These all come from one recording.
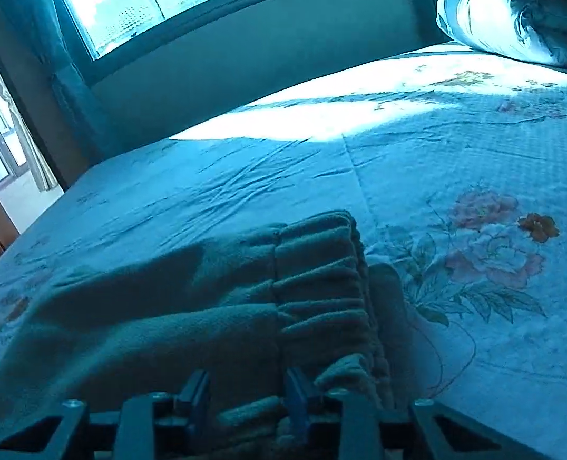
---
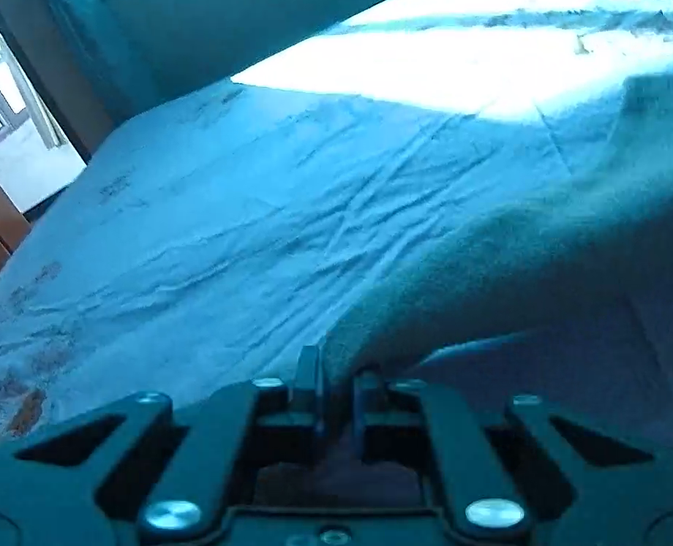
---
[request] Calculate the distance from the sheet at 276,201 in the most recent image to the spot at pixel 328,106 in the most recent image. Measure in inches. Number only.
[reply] 8.5
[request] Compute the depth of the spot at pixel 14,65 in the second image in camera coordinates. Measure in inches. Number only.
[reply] 122.3
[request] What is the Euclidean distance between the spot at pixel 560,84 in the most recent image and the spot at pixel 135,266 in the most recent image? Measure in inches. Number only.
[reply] 18.7
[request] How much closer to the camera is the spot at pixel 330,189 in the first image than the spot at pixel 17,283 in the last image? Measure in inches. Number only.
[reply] 13.4
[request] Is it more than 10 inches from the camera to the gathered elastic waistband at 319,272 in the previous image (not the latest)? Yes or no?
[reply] No.
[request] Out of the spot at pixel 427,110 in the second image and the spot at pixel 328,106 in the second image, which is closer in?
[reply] spot at pixel 427,110 in the second image
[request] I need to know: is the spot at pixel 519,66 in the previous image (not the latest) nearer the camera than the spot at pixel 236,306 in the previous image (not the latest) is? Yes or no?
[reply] No.
